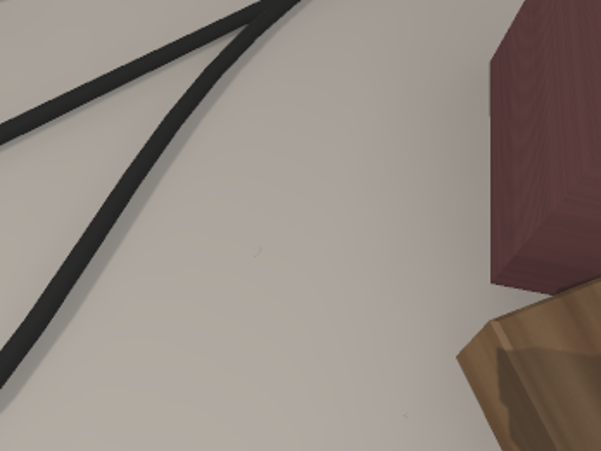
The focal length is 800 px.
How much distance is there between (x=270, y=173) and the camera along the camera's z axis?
19.0cm

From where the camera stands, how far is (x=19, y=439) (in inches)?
6.07

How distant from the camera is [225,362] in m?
0.17

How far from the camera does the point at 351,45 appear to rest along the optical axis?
0.706 ft

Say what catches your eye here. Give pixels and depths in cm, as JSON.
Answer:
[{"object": "block", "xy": [596, 431], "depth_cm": 14.8}]

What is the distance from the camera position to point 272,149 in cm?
19.4

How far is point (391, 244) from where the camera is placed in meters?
0.19

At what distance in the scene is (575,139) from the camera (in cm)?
15.0

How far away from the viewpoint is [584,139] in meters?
0.15
